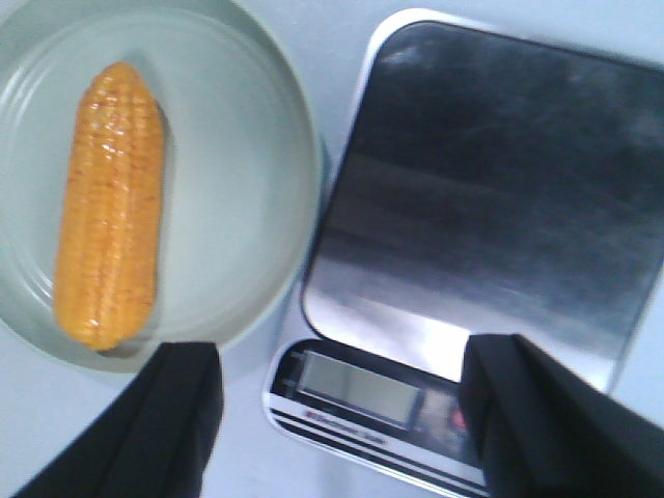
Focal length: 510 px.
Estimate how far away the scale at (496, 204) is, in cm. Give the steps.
Real size ≈ 13.3 cm
Edge pixels: (326, 213), (641, 311)
Size in pixels = √((641 - 326)² + (311 - 213)²) = 330 px
Depth = focal length · real size / size in pixels = 510 · 13.3 / 330 = 20.6 cm
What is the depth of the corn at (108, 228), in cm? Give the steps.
Real size ≈ 13.4 cm
Edge pixels: (100, 350), (120, 62)
Size in pixels = √((120 - 100)² + (350 - 62)²) = 289 px
Depth = focal length · real size / size in pixels = 510 · 13.4 / 289 = 23.6 cm
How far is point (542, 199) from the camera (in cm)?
20.8
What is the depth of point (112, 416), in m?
0.085
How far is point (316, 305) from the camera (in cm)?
22.6
